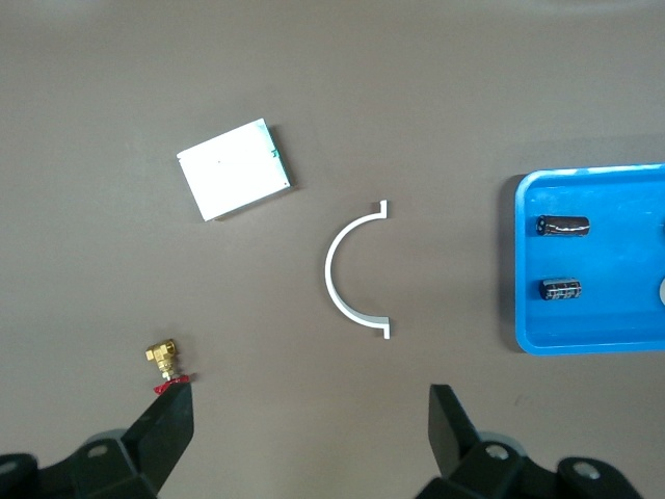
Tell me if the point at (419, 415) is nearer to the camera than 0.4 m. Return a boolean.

false

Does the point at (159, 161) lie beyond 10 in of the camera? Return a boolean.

true

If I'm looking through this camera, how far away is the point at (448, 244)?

Its depth is about 591 mm.

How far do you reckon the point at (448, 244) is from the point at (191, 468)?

~536 mm

